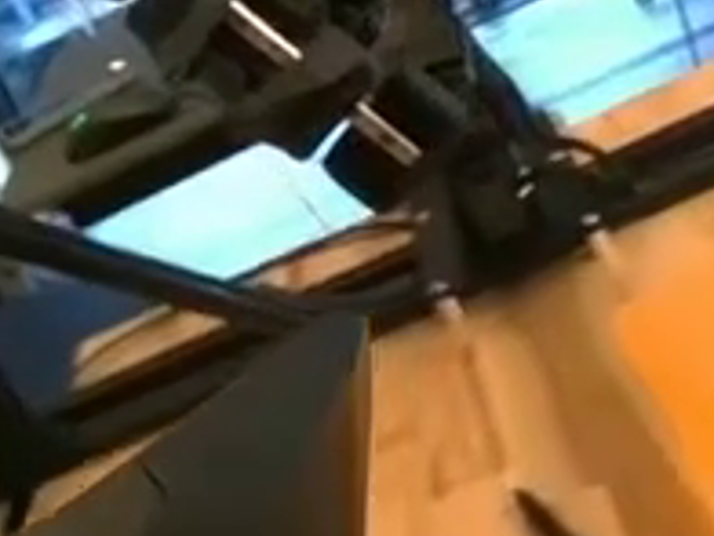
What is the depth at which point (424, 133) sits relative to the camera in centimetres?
52.0

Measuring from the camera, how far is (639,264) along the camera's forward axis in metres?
0.709

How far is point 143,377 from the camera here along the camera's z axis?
0.856 metres

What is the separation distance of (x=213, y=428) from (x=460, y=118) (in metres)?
0.450

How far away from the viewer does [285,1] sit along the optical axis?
1.535ft

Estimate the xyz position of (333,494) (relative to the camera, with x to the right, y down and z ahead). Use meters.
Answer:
(-0.001, 0.016, 0.087)

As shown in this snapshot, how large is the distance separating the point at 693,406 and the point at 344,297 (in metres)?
0.291

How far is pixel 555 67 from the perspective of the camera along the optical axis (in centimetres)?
314.6

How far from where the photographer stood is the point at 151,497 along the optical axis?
7.2cm

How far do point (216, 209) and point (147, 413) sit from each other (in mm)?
326

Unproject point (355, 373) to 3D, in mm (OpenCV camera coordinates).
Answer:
(0, 8, 93)

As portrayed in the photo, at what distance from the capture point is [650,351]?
62.0 cm

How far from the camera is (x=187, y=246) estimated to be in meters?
1.062

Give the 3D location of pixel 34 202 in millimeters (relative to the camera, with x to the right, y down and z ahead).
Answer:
(-315, -67, 1198)

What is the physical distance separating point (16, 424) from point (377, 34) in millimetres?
442

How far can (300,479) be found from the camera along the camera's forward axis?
0.076 meters
